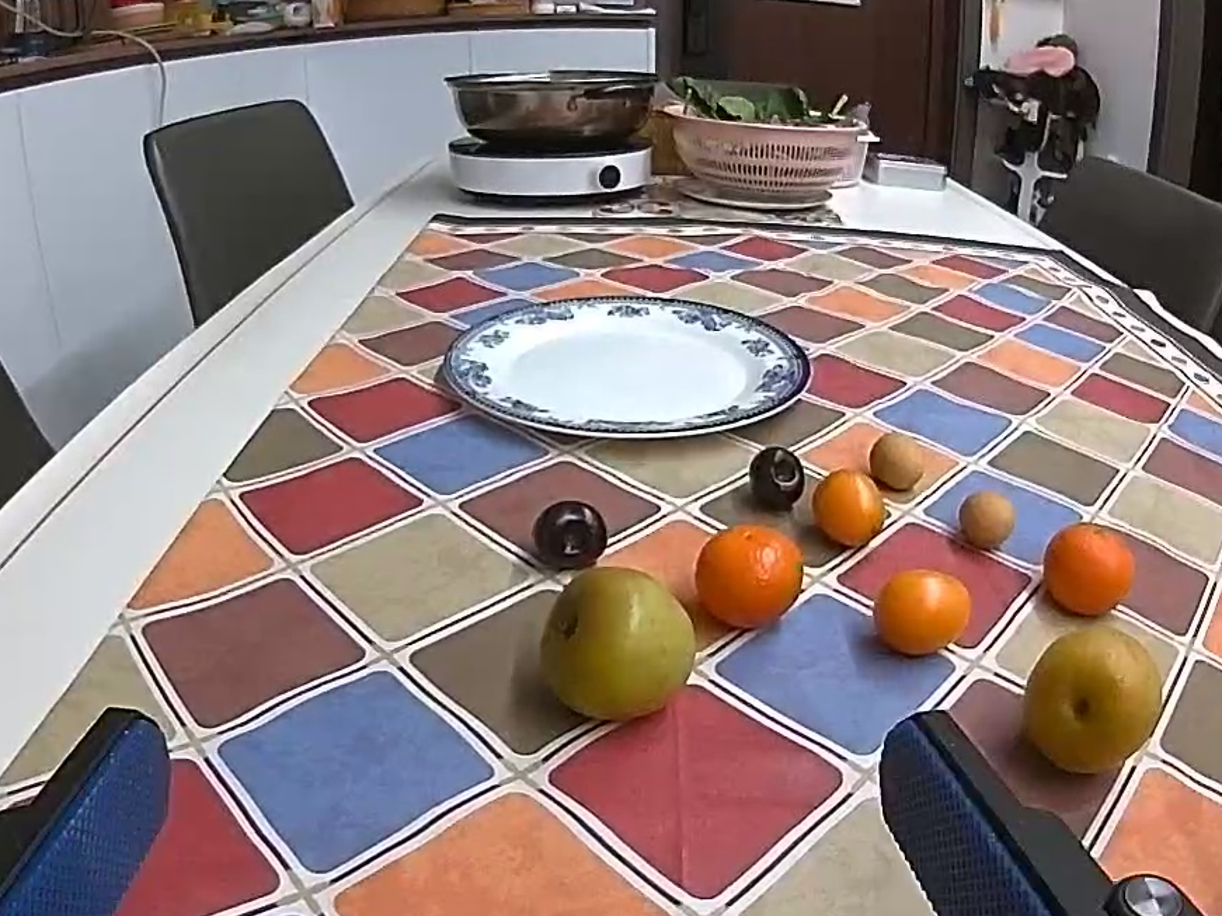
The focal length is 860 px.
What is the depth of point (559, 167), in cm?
90.2
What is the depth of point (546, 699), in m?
0.28
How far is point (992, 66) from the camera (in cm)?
201.5
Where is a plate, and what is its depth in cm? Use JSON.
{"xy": [585, 364], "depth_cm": 52.0}
